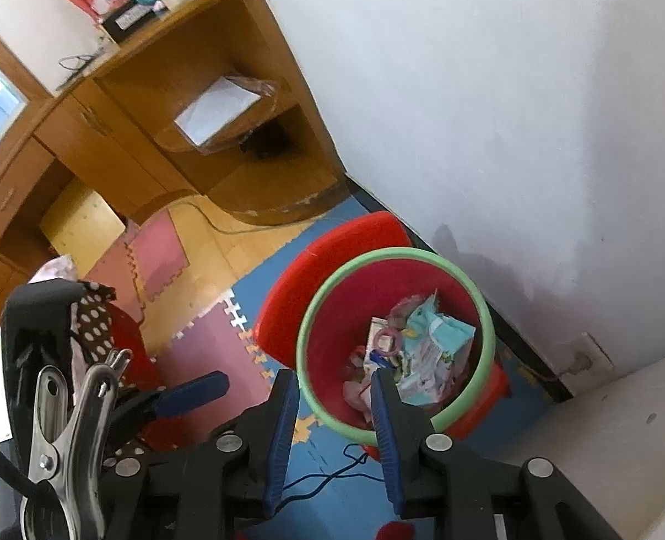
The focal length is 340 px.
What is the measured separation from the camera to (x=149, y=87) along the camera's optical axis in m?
0.82

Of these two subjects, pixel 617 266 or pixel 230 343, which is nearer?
pixel 617 266

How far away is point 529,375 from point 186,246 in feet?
4.25

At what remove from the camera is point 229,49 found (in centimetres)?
84.4

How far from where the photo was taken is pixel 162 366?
1082 millimetres

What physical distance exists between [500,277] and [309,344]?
39.2 centimetres

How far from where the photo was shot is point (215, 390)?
0.703ft

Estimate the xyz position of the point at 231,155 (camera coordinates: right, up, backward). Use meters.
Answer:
(-0.379, 0.437, -1.195)

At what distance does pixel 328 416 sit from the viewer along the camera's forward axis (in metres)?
0.36

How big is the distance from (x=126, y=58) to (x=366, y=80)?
551 mm

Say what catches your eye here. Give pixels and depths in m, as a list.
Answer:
- wooden desk (127,131): 0.954 m

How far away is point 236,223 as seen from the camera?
126.9 cm

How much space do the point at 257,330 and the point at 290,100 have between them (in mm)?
586

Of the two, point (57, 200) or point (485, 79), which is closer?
point (485, 79)

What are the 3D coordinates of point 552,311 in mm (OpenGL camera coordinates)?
(369, -63, -481)

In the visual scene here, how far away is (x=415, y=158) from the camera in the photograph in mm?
585

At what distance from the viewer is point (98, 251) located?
1550 mm

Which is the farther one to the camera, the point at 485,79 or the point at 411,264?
the point at 411,264
